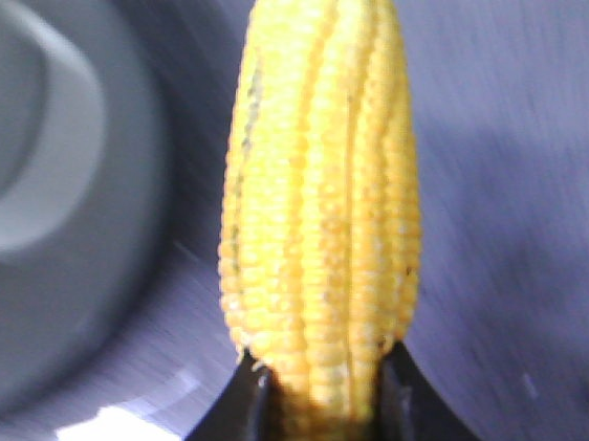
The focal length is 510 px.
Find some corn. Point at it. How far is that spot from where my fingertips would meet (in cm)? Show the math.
Where the fingertips would meet: pixel (314, 379), depth ≈ 11.7 cm
Corn: pixel (323, 210), depth ≈ 9.5 cm
Forward = object depth - fingertip depth = 9.5 - 11.7 = -2.2 cm
Right of the fingertips ≈ 0.2 cm
Down from the fingertips ≈ -3.8 cm
Distance = √(forward² + right² + down²) = √((-2.2)² + 0.2² + (-3.8)²) = 4.4 cm
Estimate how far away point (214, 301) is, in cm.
26.4
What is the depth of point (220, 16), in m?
0.32
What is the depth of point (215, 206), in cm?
28.0
